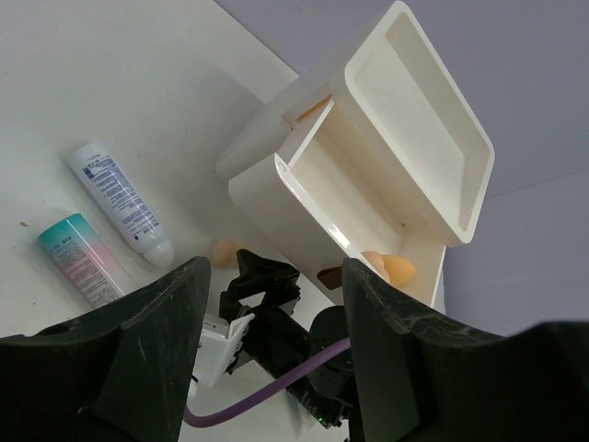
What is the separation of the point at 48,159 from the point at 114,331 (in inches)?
15.75

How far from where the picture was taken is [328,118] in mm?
446

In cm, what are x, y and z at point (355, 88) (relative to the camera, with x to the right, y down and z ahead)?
(6.9, -13.8, 36.7)

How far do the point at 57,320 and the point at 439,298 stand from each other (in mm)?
797

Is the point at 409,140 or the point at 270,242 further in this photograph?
the point at 270,242

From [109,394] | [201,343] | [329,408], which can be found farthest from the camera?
[329,408]

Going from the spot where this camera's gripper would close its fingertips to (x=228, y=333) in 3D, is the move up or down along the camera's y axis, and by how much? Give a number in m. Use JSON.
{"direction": "down", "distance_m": 0.075}

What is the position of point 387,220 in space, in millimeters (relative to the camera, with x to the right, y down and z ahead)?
(140, -6, 505)

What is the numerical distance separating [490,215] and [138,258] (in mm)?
906

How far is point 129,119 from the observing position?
466 millimetres

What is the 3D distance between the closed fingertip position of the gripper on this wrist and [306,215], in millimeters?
174

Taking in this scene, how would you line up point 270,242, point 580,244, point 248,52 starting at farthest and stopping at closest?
point 580,244, point 248,52, point 270,242

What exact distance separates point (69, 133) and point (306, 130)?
10.80 inches

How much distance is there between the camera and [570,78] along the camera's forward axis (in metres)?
0.648

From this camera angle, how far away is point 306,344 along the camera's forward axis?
0.337m

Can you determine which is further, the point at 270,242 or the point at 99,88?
the point at 270,242

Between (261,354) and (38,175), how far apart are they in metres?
0.300

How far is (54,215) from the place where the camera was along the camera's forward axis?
14.97 inches

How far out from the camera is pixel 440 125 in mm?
525

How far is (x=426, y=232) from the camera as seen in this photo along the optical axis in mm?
488

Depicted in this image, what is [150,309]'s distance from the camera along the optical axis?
0.296ft

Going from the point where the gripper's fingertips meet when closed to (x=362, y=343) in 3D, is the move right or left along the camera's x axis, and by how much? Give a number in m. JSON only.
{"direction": "right", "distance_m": 0.028}

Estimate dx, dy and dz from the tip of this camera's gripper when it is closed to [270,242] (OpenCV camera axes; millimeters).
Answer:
(-22, 12, 419)

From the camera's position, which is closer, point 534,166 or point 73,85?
point 73,85

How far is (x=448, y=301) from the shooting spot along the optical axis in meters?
0.952

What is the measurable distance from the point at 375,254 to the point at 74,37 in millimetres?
457

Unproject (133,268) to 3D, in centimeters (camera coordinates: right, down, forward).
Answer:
(-18.0, 5.1, 42.1)
